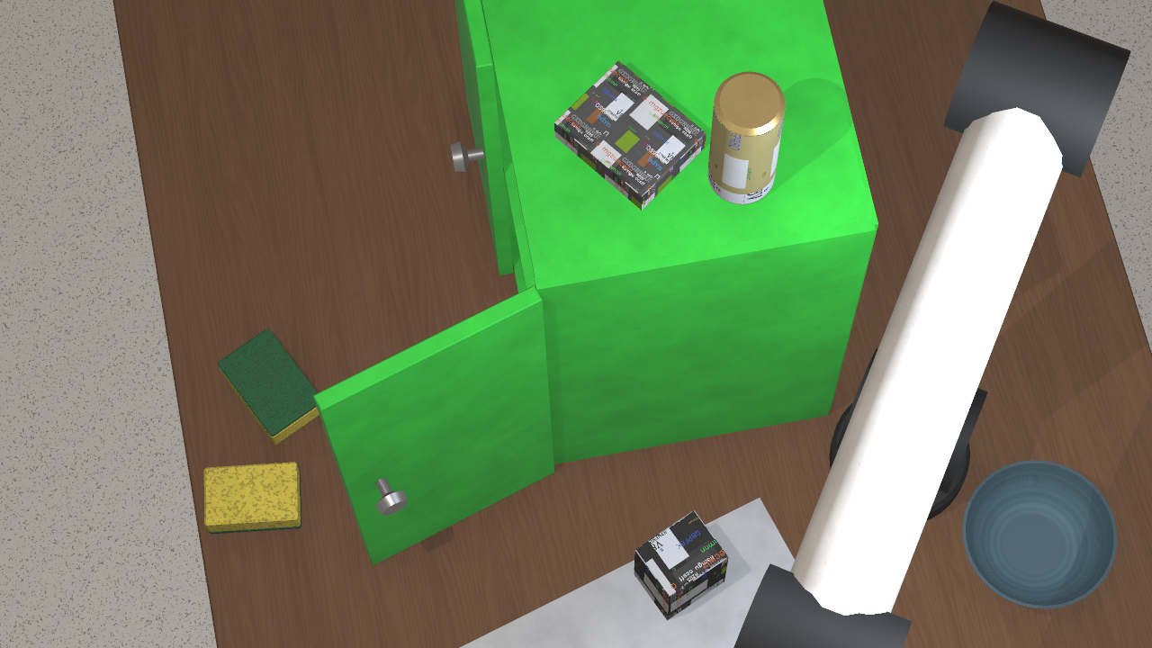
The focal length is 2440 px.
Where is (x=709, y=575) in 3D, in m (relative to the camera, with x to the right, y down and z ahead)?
(0.121, 0.228, 2.212)

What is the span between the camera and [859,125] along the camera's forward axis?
96.25 inches

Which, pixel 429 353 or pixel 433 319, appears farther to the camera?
pixel 433 319

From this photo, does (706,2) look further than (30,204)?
No

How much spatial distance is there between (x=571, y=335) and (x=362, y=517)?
0.28 m

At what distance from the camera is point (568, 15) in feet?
6.52

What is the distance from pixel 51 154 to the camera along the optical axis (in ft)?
10.56

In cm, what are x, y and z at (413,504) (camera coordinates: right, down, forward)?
(-14.6, 16.2, 218.6)

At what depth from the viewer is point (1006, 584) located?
7.421 feet

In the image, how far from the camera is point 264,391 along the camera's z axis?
2.32m

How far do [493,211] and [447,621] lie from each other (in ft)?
1.26

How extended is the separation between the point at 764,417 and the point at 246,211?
556 mm

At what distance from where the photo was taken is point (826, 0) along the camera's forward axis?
2.50 meters

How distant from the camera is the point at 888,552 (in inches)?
67.14

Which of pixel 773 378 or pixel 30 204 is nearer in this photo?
pixel 773 378

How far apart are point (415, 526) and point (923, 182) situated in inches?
24.31

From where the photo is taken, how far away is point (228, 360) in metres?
2.33
